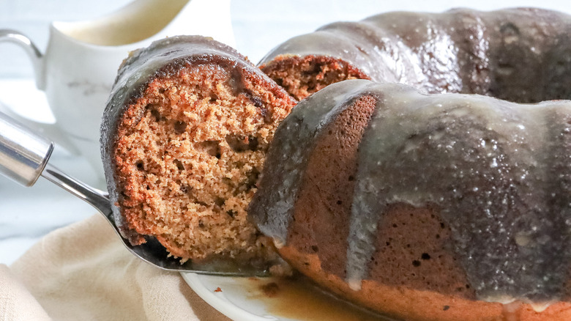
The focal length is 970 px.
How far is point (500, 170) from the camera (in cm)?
31.7
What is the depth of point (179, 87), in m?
0.36
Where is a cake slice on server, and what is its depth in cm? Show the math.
Pixel: (191, 148)
Endpoints: (187, 36), (198, 260)
Size in the image = sqrt((198 - 187)^2 + (260 - 36)^2) = 224 px
True size ≈ 8.5 cm
Distance = focal length * true size / size in the image = 970 * 8.5 / 224 = 36.8 cm
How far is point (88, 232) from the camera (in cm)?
44.5
